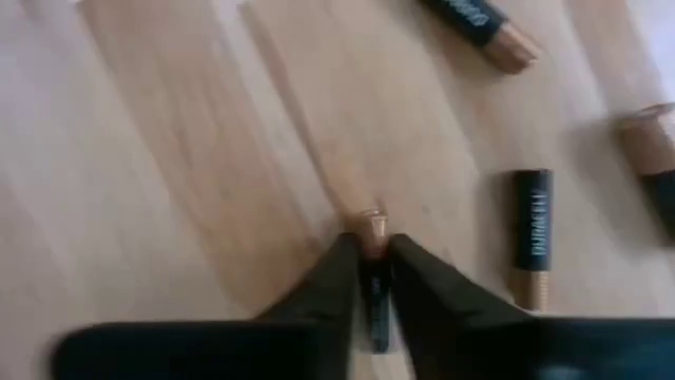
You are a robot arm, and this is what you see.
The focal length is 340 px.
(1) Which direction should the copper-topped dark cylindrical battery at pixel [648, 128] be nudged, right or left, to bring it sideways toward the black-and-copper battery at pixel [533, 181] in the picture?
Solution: left
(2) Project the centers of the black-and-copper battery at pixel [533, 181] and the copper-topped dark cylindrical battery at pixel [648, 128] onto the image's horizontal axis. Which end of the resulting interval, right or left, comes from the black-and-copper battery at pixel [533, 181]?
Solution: left
